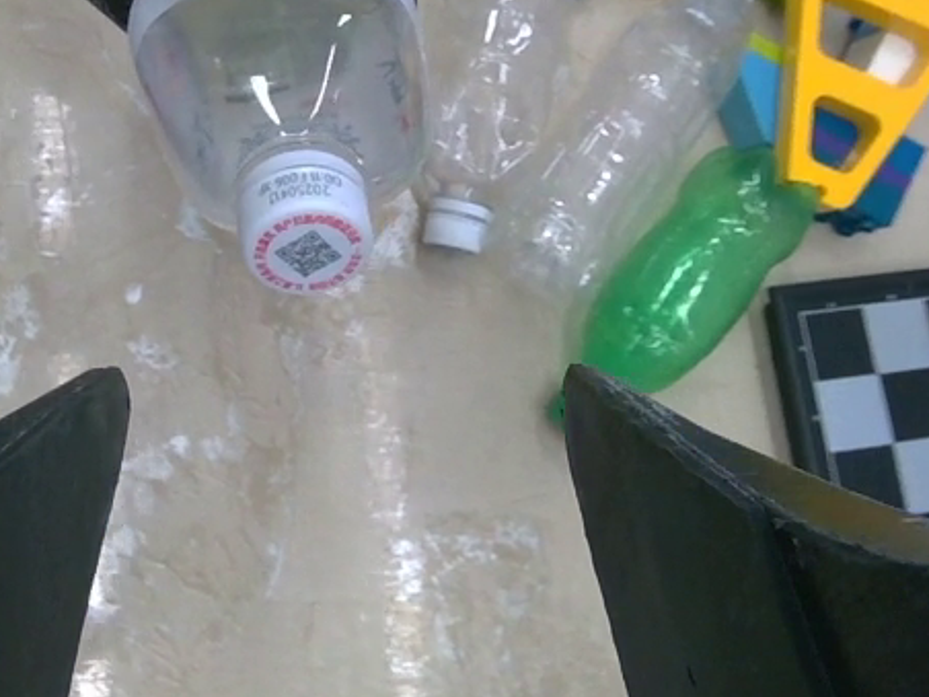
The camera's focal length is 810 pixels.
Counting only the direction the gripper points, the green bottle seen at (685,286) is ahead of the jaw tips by 15.9 cm.
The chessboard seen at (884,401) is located 37.9 cm from the end effector's fingertips.
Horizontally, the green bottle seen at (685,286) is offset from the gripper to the right.
